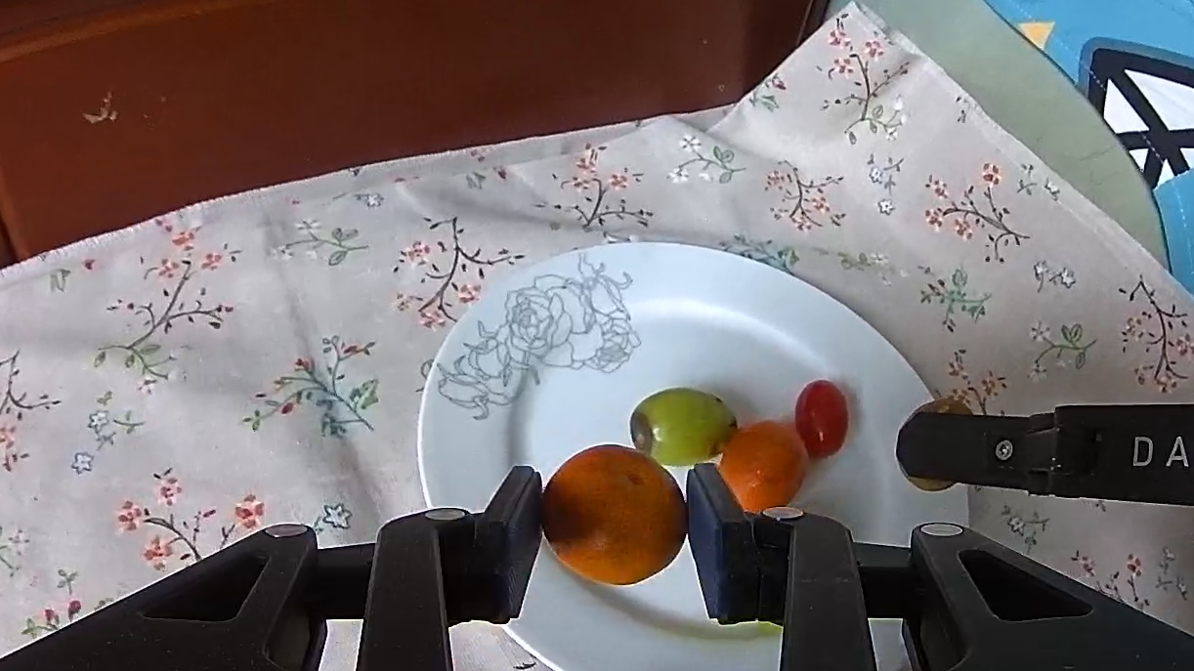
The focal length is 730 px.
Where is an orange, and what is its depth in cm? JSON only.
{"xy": [615, 517], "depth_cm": 14.1}
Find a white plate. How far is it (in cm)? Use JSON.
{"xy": [544, 371], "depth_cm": 27.2}
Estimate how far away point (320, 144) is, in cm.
30.4
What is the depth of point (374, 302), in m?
0.283
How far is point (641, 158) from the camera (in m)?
0.382
